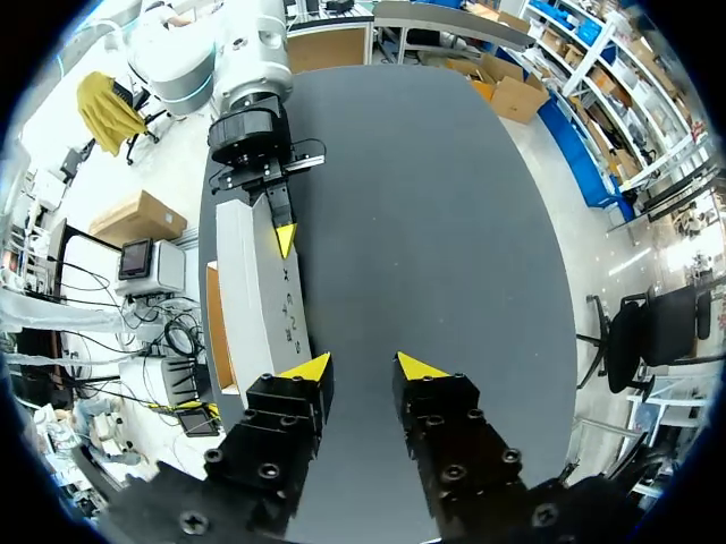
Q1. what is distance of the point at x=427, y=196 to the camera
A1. I'd estimate 386 millimetres.

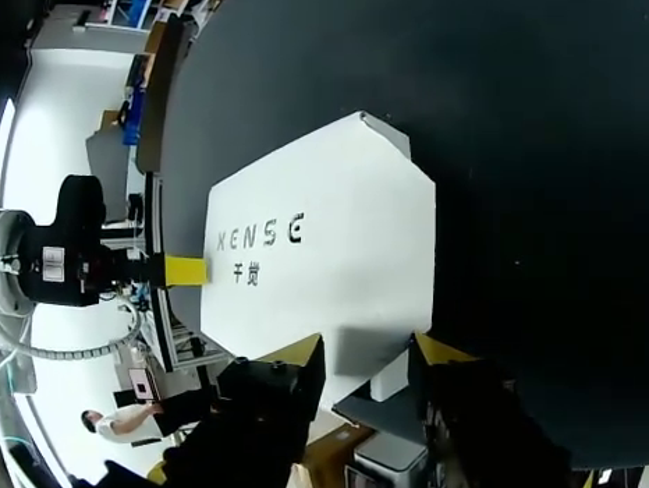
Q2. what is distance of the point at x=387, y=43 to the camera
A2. I'd estimate 158 millimetres.

